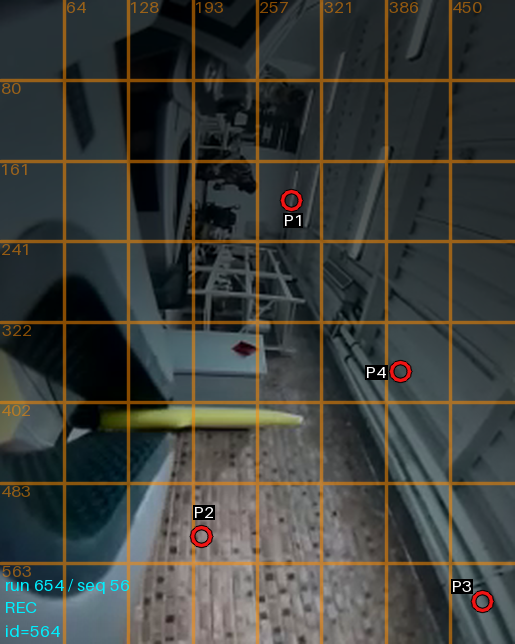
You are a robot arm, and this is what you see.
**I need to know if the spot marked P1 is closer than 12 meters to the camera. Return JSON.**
{"answer": true}

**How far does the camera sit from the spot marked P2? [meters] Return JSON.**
{"answer_m": 1.30}

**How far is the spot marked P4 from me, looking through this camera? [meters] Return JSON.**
{"answer_m": 2.44}

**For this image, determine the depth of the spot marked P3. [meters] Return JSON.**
{"answer_m": 0.66}

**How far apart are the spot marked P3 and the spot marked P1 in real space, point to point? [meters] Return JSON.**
{"answer_m": 5.77}

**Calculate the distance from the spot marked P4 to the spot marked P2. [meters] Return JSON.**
{"answer_m": 2.15}

